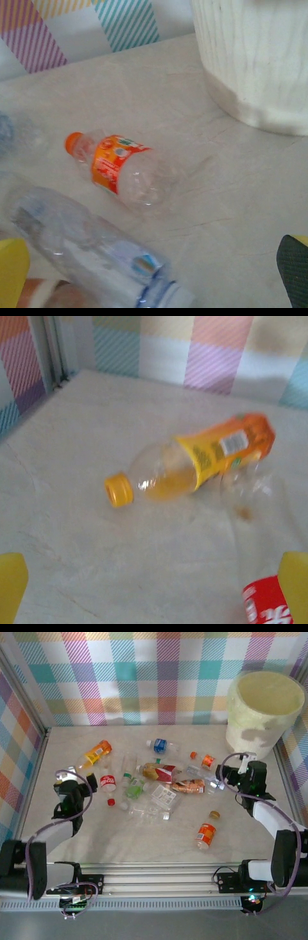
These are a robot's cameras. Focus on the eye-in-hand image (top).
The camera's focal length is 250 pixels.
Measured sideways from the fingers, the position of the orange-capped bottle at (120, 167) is 27 millimeters to the left.
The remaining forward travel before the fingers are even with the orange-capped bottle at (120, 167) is 127 millimeters.
